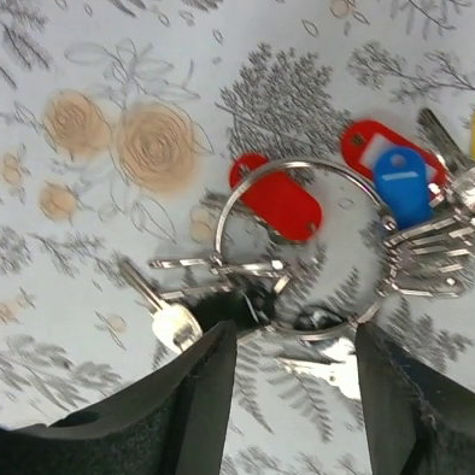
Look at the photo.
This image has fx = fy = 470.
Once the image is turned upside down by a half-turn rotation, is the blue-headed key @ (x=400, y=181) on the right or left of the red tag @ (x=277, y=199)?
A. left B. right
A
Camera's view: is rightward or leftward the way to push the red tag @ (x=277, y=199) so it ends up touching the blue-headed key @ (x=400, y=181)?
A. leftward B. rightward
B
